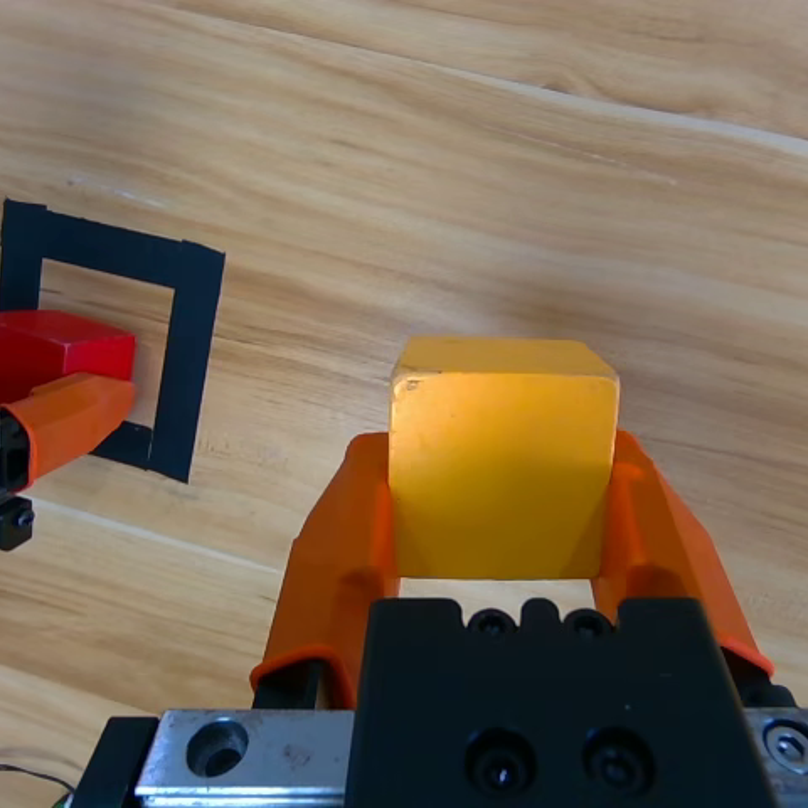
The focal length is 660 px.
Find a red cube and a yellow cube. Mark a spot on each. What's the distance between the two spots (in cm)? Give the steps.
Red cube: pixel (21, 352), depth: about 24.2 cm
Yellow cube: pixel (504, 425), depth: about 12.0 cm
Difference across the image: about 17.3 cm
Depth difference = 24.2 - 12.0 = 12.2 cm
Total distance = sqrt(difference across the image^2 + depth difference^2) = sqrt(17.3^2 + 12.2^2) = 21.2 cm
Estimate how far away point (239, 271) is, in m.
0.27
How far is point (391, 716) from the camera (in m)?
0.07
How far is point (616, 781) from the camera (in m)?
0.07
